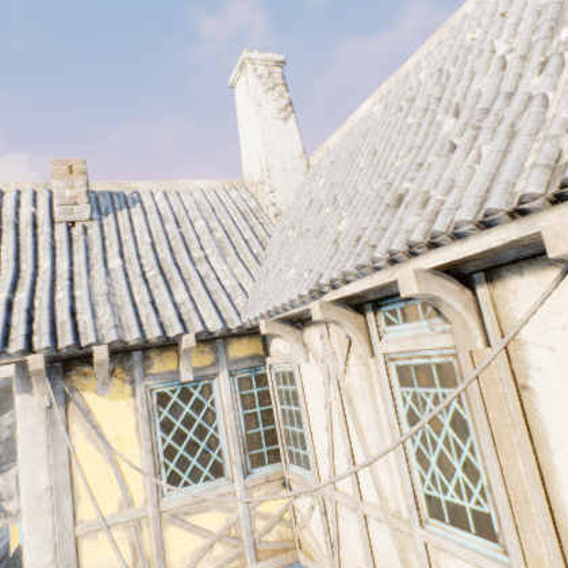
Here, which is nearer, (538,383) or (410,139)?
(538,383)

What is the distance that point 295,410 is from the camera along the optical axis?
17.6 feet

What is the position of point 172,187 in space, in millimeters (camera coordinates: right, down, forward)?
(-2150, -1858, 8007)

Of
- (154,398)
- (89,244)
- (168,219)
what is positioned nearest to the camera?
(154,398)

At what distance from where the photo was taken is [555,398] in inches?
101

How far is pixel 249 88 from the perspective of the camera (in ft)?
27.0

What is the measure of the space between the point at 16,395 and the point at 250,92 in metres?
6.54

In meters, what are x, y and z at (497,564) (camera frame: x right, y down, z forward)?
(1.33, 1.77, 2.98)

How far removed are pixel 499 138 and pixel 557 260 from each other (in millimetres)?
788

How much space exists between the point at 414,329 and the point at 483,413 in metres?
0.75

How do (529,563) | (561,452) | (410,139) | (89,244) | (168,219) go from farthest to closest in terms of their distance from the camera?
(168,219) → (89,244) → (410,139) → (529,563) → (561,452)

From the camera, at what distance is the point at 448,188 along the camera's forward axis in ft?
9.52

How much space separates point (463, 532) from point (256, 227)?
537cm

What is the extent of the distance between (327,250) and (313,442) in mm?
2268

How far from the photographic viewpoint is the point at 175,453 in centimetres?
523

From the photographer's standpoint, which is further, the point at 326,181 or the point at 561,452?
the point at 326,181

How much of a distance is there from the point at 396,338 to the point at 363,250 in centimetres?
78

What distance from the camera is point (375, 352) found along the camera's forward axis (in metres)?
3.83

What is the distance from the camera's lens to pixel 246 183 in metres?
8.60

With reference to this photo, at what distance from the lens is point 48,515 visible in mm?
4549

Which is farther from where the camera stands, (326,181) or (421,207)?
(326,181)

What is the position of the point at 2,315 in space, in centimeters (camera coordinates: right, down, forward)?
(-317, 35, 456)

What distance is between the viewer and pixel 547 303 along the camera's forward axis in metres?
2.53
